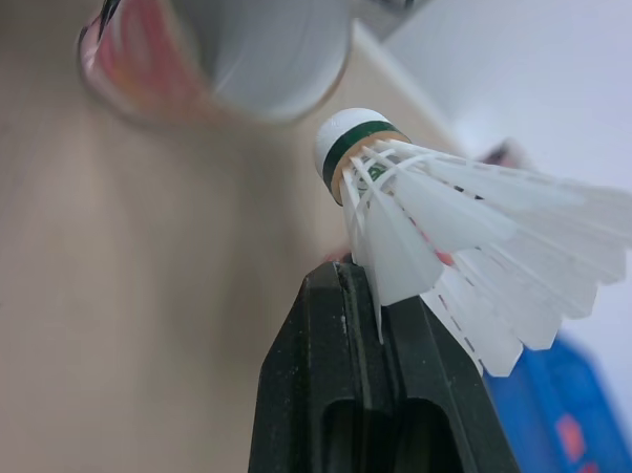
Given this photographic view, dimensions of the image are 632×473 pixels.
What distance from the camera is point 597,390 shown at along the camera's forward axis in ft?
1.615

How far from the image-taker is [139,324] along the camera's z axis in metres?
0.184

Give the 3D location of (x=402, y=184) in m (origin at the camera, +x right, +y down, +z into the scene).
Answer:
(0.019, -0.011, 0.088)

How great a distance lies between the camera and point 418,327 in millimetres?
66

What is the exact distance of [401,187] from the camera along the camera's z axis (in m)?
0.088

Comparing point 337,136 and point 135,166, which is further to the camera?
point 135,166

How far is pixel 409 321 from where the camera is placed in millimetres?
66

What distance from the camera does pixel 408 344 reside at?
0.062 metres

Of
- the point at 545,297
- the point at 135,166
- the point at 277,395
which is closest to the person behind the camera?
the point at 277,395

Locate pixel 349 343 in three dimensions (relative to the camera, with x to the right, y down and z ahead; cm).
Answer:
(0.5, 1.6, 6.3)

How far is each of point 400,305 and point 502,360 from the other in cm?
6.2

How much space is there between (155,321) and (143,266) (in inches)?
1.11

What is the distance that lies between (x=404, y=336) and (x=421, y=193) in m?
0.032

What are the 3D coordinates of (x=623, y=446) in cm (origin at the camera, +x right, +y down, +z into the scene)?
(35.8, 24.5, 47.0)

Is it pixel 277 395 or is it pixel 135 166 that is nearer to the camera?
pixel 277 395

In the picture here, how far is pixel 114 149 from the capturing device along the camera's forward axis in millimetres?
220

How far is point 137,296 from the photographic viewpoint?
0.623ft

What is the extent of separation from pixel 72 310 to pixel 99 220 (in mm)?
47

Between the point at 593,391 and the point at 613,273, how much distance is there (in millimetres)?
526

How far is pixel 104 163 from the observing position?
0.692ft

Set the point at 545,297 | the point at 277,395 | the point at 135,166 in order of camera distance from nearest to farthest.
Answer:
the point at 277,395
the point at 545,297
the point at 135,166

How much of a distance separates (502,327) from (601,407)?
51.6cm
